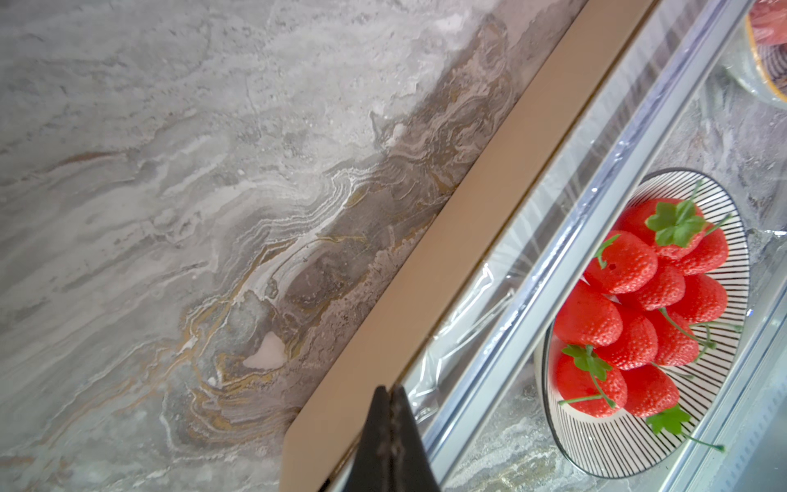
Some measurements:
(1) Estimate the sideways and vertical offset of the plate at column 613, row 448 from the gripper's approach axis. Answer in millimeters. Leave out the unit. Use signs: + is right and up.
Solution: (166, -133)
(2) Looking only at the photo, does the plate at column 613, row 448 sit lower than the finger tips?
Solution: yes
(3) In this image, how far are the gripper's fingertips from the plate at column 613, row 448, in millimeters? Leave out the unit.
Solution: 220
